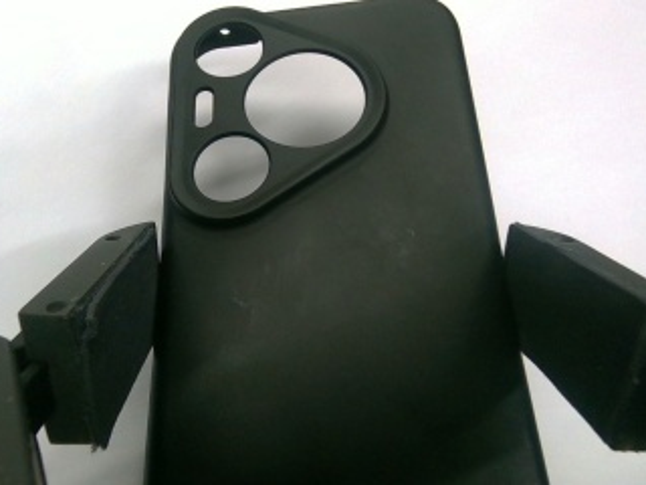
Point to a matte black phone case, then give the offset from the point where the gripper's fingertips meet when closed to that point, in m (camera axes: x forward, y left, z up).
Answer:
(332,253), offset (-0.019, -0.002, 0.000)

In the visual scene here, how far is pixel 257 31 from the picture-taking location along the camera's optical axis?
0.104m

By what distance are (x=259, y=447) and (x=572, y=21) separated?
0.229 m

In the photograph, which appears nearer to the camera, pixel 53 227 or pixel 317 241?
pixel 317 241

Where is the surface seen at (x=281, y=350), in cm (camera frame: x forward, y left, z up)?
(8.7, 0.8, -2.2)

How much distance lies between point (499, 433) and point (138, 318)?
0.071 metres

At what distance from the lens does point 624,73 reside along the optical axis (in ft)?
0.663

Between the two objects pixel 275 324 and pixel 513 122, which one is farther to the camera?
pixel 513 122

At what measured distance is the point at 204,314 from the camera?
0.090 metres

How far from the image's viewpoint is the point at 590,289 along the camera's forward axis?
0.246 feet

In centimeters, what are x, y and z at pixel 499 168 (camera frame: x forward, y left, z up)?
(16.6, -6.4, 2.7)

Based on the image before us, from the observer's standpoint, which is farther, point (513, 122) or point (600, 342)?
point (513, 122)

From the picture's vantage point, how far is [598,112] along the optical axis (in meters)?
0.188

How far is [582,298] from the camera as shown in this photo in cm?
7.6

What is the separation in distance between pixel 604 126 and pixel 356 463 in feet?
0.567

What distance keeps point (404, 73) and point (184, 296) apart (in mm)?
72

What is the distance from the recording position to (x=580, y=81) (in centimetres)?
19.4

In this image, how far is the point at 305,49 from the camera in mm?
104
